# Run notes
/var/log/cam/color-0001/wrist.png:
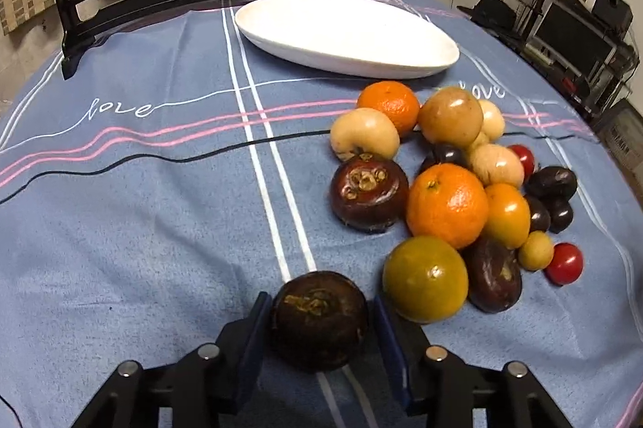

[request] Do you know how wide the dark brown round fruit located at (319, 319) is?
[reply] roughly 0.039 meters
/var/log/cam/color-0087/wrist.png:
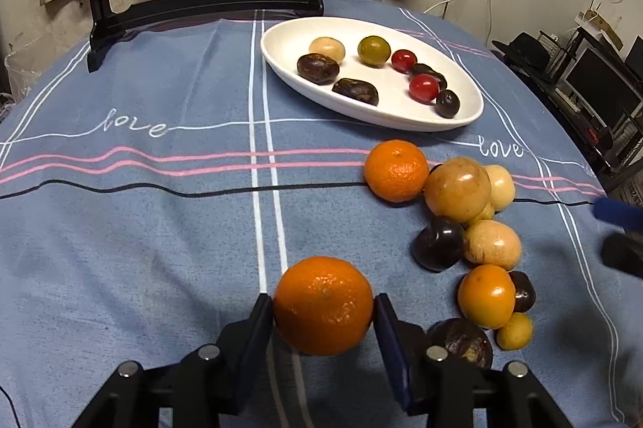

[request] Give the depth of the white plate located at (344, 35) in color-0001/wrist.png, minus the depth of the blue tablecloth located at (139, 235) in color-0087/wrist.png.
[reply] 0.132 meters
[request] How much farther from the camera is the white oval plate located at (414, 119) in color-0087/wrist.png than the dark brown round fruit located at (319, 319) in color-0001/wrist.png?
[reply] 0.096 meters
